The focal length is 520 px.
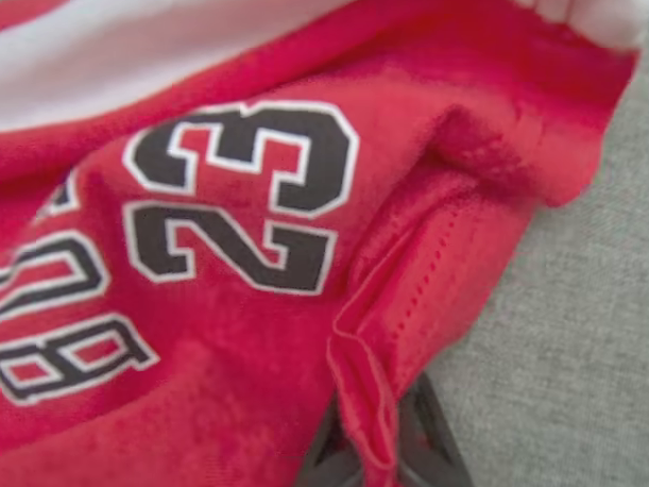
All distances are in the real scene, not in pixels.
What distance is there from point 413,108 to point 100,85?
0.06 m

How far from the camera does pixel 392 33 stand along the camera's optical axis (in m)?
0.09

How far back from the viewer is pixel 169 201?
83 mm

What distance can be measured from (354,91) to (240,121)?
18 millimetres

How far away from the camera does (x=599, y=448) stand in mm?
85

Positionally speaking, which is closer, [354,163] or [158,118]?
[354,163]

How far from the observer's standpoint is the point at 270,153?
0.265 ft

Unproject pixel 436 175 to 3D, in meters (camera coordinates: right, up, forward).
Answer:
(0.020, 0.012, 0.093)

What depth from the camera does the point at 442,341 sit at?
0.292ft

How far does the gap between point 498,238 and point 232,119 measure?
5.0cm

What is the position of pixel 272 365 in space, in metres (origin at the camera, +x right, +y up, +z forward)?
(-0.009, -0.021, 0.092)

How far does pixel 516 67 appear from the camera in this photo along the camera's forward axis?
91 mm

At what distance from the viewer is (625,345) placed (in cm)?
9.2

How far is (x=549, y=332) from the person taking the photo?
0.314 feet

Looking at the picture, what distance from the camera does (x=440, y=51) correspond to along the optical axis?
0.301 ft

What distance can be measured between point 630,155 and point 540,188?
32 mm

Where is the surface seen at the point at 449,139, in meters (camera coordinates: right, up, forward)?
(0.021, 0.017, 0.089)

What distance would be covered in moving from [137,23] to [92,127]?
2.0 cm

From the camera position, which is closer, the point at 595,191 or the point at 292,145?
the point at 292,145

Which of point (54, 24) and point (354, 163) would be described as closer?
point (354, 163)
